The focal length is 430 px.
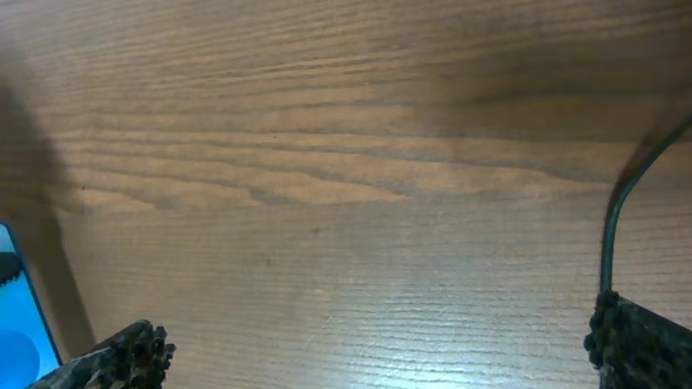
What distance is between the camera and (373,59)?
0.259m

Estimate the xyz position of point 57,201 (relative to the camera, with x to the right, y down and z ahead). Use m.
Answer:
(-0.229, 0.005, 0.347)

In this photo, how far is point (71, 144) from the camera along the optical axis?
1.142ft

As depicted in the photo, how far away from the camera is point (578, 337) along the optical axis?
0.205 m

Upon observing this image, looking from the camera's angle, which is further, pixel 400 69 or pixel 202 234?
pixel 202 234

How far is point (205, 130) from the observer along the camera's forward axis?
0.300m

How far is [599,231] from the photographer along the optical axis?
0.206 m

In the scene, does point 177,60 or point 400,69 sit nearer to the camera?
point 400,69

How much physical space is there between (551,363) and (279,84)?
22.4 cm

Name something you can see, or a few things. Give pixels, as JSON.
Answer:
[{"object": "black cable", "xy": [676, 132]}]

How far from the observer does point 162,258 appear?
0.994 ft

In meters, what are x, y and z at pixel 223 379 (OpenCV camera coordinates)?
(-0.077, 0.117, 0.276)

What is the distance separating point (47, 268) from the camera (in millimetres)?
343

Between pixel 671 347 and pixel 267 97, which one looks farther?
pixel 267 97

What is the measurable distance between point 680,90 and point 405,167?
13.9cm

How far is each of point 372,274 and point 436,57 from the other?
129 mm

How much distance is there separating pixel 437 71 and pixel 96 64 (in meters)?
0.274

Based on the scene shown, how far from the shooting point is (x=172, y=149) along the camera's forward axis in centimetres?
31.0
